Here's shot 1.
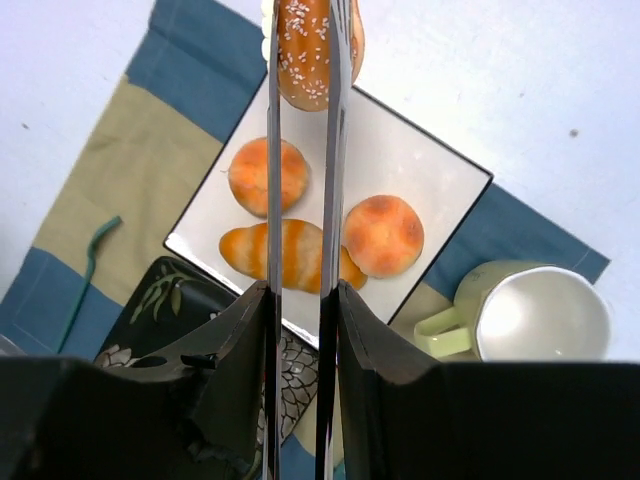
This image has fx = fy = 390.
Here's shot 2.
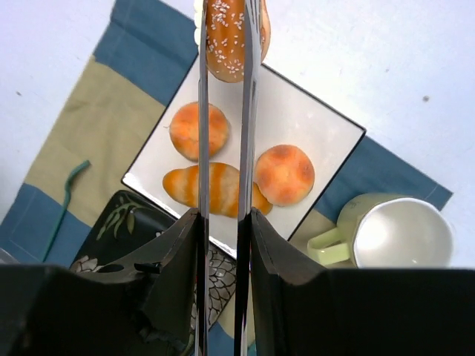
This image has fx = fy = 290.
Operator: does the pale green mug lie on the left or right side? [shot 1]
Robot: Right.
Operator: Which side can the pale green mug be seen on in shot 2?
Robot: Right.
